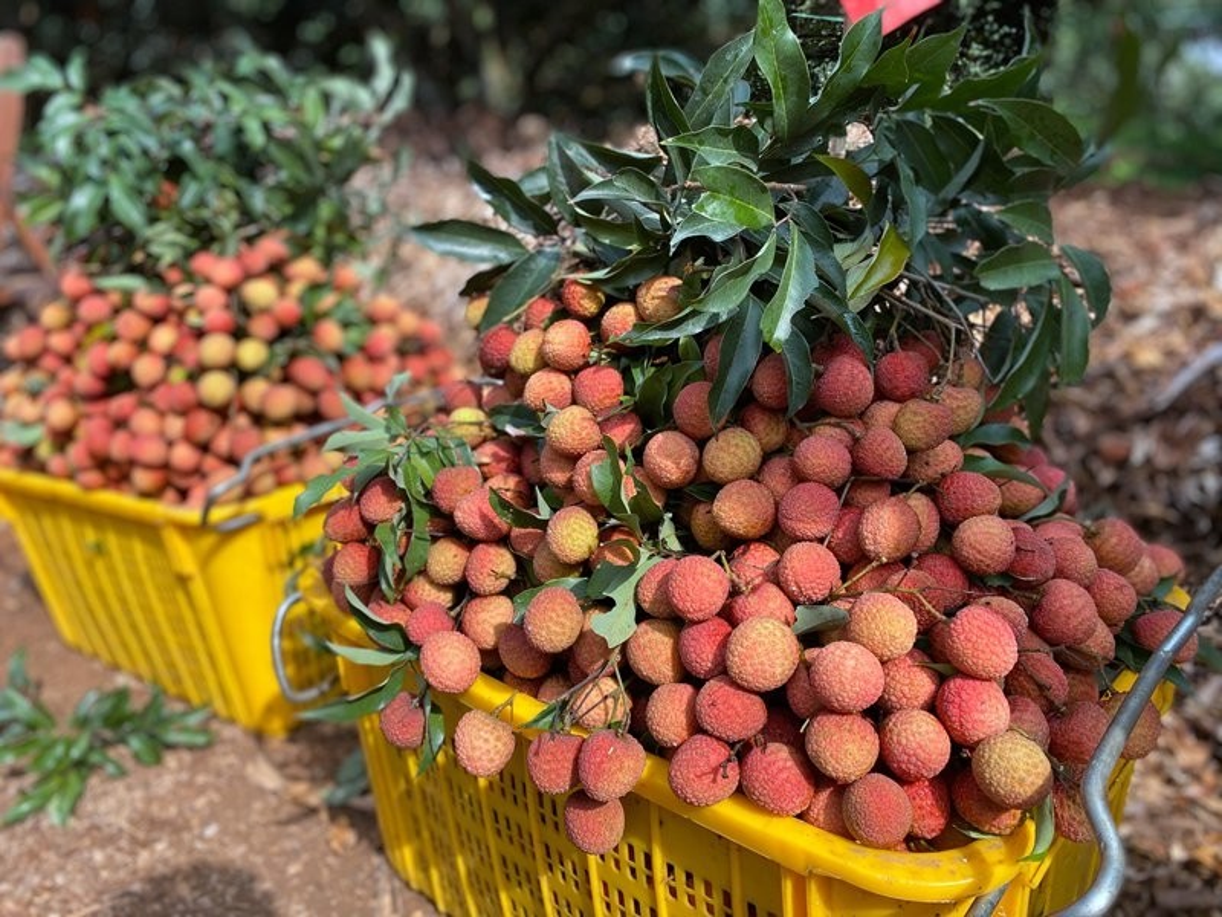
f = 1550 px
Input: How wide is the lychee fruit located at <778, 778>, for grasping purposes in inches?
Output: 1.4in
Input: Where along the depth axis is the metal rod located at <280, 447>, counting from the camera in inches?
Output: 40.0in
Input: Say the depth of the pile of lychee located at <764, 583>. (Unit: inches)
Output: 28.0in
